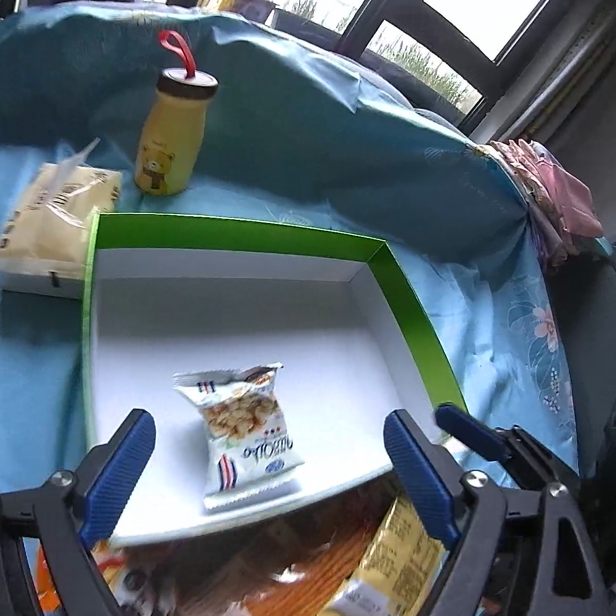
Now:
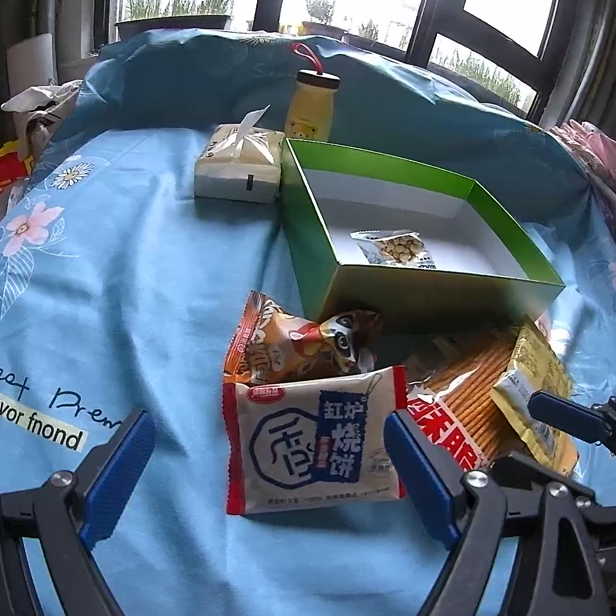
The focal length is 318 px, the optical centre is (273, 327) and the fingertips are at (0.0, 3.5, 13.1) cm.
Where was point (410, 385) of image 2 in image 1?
[224, 603]
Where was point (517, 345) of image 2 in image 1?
[374, 539]
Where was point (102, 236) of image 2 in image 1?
out of view
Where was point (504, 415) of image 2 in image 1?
out of view
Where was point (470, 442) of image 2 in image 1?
out of view
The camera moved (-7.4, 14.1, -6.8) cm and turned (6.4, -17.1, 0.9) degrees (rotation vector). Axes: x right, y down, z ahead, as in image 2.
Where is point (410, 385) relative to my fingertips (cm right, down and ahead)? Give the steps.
Same point in image 1: (224, 603)
Lens distortion: too large to triangulate
Estimated depth ≈ 18.4 cm
Right of the camera ≈ 8.5 cm
Down from the camera ≈ 3.6 cm
From the fingertips = (right, down, depth) - fingertips = (8.5, 3.6, 18.4) - (0.0, 3.5, 13.1) = (8.5, 0.1, 5.3) cm
Is that point where the fingertips would close? no
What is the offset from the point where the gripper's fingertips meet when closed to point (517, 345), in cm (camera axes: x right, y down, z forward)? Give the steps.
Same point in image 1: (374, 539)
Lens distortion: too large to triangulate
Estimated depth ≈ 19.3 cm
Right of the camera ≈ 18.9 cm
Down from the camera ≈ 1.3 cm
From the fingertips = (right, down, depth) - fingertips = (18.9, 1.3, 19.3) - (0.0, 3.5, 13.1) = (18.9, -2.2, 6.2) cm
Is that point where the fingertips would close? no
